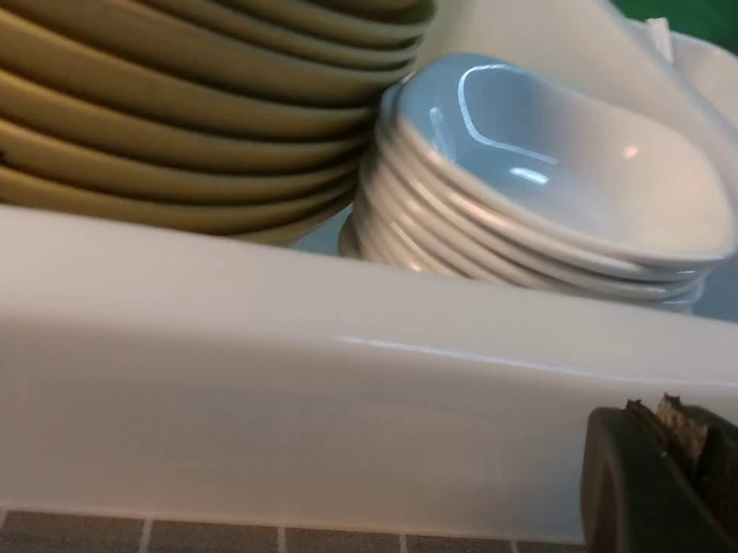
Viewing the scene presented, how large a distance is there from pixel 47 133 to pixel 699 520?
202mm

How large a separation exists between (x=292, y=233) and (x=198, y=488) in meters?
0.102

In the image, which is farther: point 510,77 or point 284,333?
point 510,77

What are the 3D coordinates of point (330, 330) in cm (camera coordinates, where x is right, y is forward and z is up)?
(-0.9, 15.5, -1.2)

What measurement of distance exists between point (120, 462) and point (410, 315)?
0.106 metres

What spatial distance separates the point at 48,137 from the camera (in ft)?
0.696

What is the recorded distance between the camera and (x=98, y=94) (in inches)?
8.33

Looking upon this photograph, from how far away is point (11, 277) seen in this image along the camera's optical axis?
0.140 metres

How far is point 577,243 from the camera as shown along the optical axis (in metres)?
0.213

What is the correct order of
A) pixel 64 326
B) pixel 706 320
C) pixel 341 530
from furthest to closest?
pixel 341 530, pixel 706 320, pixel 64 326

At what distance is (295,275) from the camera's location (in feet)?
0.531

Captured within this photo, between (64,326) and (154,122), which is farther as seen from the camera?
(154,122)

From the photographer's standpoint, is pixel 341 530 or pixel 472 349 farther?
pixel 341 530

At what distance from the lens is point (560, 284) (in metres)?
0.222

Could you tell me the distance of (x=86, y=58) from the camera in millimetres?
202

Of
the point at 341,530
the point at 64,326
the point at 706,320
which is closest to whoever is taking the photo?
the point at 64,326

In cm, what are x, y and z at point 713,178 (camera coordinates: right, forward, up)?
(13.6, 27.3, 3.9)

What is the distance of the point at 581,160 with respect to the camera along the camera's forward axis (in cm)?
29.7

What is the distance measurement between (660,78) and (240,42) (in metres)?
0.232

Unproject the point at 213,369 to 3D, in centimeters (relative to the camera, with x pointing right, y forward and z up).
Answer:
(-3.5, 15.7, -2.1)

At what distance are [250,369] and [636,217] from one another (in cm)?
18.1

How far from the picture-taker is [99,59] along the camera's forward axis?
203mm

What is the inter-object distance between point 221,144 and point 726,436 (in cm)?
17.8
